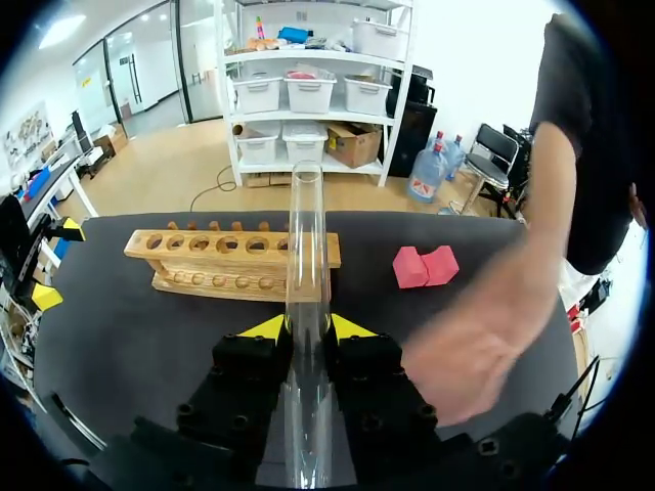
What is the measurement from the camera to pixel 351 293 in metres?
0.258

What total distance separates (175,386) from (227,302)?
12.8 centimetres

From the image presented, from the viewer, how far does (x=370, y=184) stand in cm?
168.1

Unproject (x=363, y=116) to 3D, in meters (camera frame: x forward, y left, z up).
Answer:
(1.215, -0.320, 0.789)

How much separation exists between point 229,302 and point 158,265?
10.4cm

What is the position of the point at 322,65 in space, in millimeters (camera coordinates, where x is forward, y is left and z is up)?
(1274, -66, 1325)

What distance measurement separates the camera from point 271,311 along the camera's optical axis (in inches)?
9.36

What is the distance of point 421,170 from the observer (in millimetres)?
1430

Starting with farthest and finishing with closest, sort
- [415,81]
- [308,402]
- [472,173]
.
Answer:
[472,173] → [415,81] → [308,402]

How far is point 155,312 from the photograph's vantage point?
21.5 centimetres

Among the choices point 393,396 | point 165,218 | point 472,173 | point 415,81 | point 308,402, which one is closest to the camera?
point 393,396

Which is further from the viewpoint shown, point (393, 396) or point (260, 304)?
point (260, 304)

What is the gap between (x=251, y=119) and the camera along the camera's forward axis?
1.179 m

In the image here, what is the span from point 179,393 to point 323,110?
1406 millimetres

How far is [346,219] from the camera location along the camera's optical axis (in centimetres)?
33.9

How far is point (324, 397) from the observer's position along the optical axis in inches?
3.13

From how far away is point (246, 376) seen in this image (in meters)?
0.064

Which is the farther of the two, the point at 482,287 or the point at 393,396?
the point at 482,287

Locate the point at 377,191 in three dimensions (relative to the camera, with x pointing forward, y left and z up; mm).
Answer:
(1628, -494, 365)

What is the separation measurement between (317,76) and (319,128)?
0.471 meters

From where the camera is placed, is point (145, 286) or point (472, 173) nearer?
point (145, 286)

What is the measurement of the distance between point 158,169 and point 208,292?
7.782 feet

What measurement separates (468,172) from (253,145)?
239.2 centimetres
